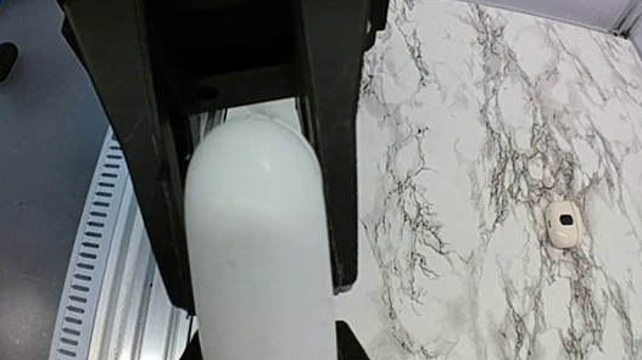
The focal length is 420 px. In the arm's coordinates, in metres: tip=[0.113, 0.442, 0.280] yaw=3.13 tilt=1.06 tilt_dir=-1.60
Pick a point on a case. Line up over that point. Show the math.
Case: pixel (257, 256)
Going straight down, the gripper lands at: (274, 342)
Offset right in the image ~ -0.004 m
Offset up in the image ~ 0.010 m
Image right, in the arm's axes = (cos(yaw), sin(yaw)) = (cos(3.13), sin(3.13)) = (-1.000, 0.012)
Image up, in the arm's axes = (-sin(yaw), cos(yaw)) = (-0.012, -1.000)
Move = offset right * image right + offset up * image up = -0.004 * (-1.000, 0.012) + 0.010 * (-0.012, -1.000) = (0.004, -0.010) m
Goal = tip + move = (0.113, 0.442) + (0.004, -0.010) = (0.117, 0.432) m
Distance to move = sqrt(0.004**2 + (-0.010)**2) = 0.011 m
Lined up before moving (within 0.02 m)? 0.011 < 0.02, so yes
